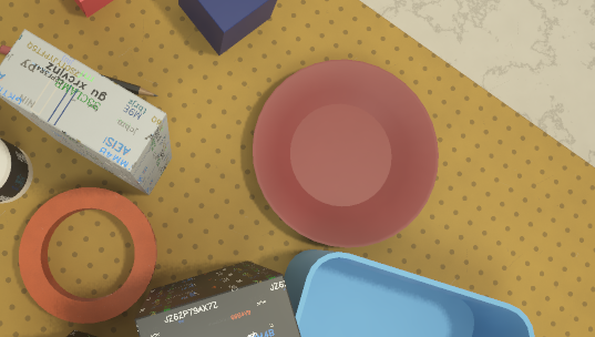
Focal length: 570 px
Q: In terms of depth, which comes first from the camera: the point at (409, 102) or the point at (156, 136)?
A: the point at (156, 136)
Q: Depth-wise, how much farther is the point at (447, 55) than the point at (409, 115)? Answer in meters.
A: 0.985 metres
Q: Estimate depth: the point at (361, 77). Answer in meters.
A: 0.522 metres
Q: Along the viewing direction, how far away is the point at (129, 71)? Answer in meters.
A: 0.497 metres
Q: What distance separates the point at (339, 274) from the camera? Answer in meters.
A: 0.510 metres
Q: Checking: how far is the point at (447, 55) from the point at (156, 136)? Answer in meters.
A: 1.297 metres
